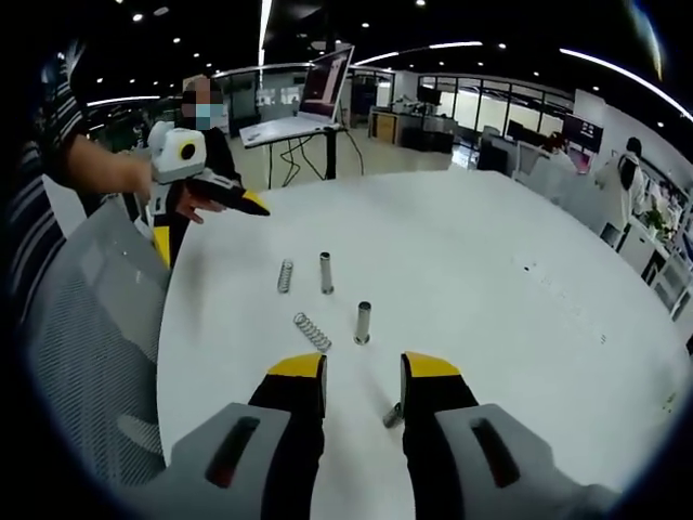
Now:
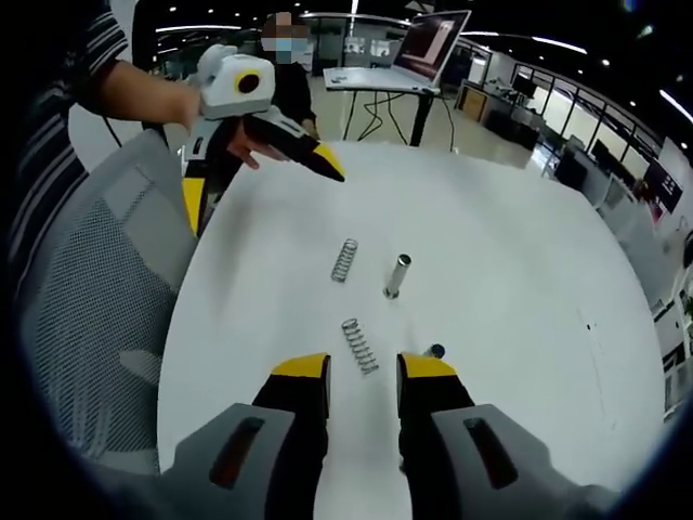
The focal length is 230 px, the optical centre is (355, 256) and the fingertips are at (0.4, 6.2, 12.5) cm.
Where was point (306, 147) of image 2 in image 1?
[237, 195]
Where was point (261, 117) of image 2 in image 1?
[199, 178]
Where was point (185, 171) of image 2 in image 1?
[153, 223]
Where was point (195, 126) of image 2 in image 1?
[152, 190]
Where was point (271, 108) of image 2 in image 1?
[205, 170]
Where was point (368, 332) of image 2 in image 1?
[317, 322]
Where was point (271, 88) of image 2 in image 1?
[203, 153]
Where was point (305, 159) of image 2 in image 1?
[238, 205]
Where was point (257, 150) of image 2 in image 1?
[199, 207]
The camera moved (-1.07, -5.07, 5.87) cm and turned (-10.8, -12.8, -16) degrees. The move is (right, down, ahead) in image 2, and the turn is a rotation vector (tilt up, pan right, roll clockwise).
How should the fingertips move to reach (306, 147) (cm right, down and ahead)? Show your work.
Match in image 1: (237, 195)
Lens distortion: too large to triangulate
Depth ≈ 22.1 cm
Right of the camera ≈ -5.1 cm
Down from the camera ≈ -11.6 cm
From the fingertips = (right, down, depth) − fingertips = (-5.1, -11.6, 22.1) − (0.4, 6.2, 12.5) = (-5.5, -17.8, 9.6) cm
Between the fingers? no
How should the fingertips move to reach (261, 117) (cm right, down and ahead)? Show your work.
Match in image 1: (199, 178)
Lens distortion: too large to triangulate
Depth ≈ 20.0 cm
Right of the camera ≈ -10.1 cm
Down from the camera ≈ -15.1 cm
From the fingertips = (right, down, depth) − fingertips = (-10.1, -15.1, 20.0) − (0.4, 6.2, 12.5) = (-10.5, -21.3, 7.5) cm
Between the fingers? no
